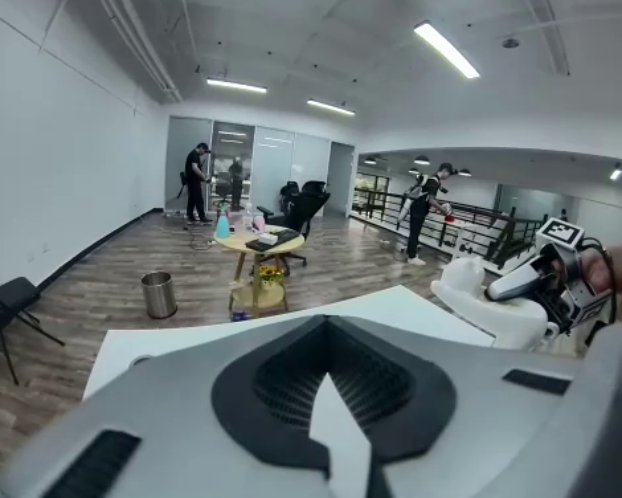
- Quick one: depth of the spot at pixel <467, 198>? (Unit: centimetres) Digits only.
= 447.9
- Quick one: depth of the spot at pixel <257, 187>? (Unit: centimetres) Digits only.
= 508.6
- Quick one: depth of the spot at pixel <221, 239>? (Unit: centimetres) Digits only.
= 117.0
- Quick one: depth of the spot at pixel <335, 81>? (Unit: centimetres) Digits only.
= 384.1
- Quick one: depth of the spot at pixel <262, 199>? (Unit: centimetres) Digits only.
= 523.1
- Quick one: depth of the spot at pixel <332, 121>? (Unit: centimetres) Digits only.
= 502.4
